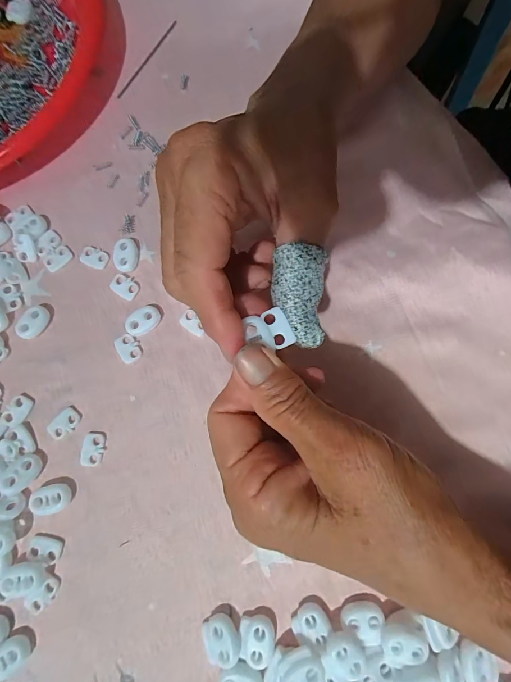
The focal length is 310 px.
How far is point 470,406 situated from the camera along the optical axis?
0.618ft

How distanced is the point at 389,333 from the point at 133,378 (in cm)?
16.2

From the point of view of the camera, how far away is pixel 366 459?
0.107 metres

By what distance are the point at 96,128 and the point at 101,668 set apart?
0.331m

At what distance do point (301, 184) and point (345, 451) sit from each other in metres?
0.108

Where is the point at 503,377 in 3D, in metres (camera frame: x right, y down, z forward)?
(0.150, 0.022, 0.190)

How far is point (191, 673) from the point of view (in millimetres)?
161

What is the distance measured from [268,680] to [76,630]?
103 mm

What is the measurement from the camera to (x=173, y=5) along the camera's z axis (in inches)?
9.70

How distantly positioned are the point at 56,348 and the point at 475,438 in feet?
0.854

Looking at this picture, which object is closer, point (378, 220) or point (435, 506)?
point (435, 506)

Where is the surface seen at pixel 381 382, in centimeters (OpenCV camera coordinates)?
(7.6, 2.5, 19.0)

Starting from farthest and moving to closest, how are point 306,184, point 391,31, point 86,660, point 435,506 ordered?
point 391,31
point 86,660
point 306,184
point 435,506

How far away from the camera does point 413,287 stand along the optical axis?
0.651 ft

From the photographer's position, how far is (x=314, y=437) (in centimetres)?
11.5

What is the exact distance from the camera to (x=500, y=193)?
0.230 meters

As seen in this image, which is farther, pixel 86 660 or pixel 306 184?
pixel 86 660

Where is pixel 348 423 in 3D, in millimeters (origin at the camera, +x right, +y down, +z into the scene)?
(35, 31, 117)

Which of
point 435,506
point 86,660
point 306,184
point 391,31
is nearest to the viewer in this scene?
point 435,506

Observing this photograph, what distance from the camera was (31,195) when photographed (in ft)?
0.712

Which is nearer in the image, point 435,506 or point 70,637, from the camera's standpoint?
point 435,506

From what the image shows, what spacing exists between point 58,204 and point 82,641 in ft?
0.855

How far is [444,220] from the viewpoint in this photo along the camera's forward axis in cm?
20.8
